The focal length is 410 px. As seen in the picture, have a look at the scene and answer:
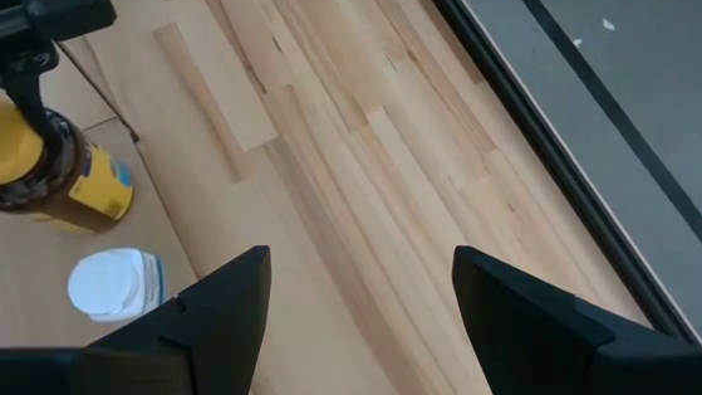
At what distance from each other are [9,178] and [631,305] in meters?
0.566

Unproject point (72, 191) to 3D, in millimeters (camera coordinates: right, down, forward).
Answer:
(-187, -4, 264)

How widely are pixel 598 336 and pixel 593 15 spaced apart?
6.638 ft

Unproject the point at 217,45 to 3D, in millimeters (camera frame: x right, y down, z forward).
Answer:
(-151, -172, 453)

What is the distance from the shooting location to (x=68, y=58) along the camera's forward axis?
1.380 feet

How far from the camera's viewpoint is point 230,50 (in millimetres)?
454

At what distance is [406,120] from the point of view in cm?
46.8

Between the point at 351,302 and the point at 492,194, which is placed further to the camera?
the point at 492,194

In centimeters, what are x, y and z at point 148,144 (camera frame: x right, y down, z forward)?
(-21.0, -5.5, 41.3)

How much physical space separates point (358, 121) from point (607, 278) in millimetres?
321

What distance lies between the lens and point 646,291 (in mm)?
451

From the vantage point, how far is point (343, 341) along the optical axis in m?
0.397

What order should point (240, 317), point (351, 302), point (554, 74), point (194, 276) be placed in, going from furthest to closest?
point (554, 74), point (351, 302), point (194, 276), point (240, 317)

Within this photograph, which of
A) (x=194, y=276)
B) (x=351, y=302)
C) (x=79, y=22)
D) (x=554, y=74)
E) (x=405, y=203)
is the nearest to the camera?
(x=79, y=22)

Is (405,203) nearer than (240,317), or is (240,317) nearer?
(240,317)

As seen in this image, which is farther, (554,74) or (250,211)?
(554,74)

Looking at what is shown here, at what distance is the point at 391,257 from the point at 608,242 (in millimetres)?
241

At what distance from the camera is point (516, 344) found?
0.264 ft

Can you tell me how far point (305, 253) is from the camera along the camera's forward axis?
16.24 inches

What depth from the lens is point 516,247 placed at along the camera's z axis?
452mm

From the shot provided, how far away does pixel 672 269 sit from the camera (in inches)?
58.20

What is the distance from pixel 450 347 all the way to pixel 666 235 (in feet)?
4.901

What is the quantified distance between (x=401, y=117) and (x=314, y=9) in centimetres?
16.9
